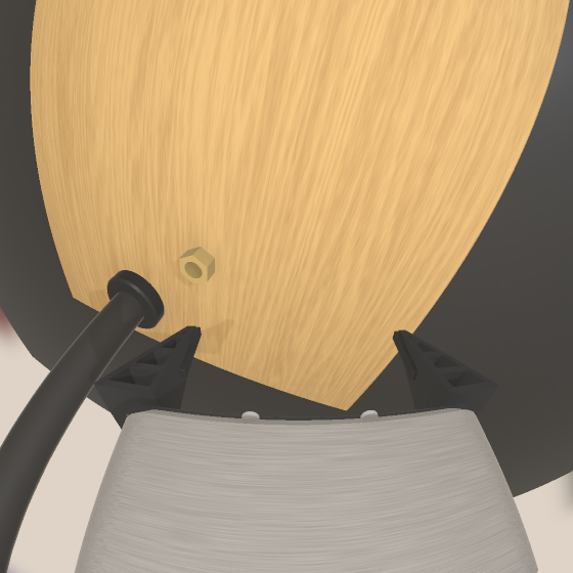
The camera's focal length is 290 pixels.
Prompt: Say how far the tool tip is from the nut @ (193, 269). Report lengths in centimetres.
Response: 19.3cm

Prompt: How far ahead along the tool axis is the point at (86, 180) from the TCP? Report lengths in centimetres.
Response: 18.7cm

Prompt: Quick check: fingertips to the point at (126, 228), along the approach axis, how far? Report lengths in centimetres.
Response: 18.3cm

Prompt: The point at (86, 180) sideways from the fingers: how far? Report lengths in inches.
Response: Left: 9.3in

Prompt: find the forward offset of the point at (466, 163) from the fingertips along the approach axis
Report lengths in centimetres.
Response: 8.4cm

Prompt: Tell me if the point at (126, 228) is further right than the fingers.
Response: No

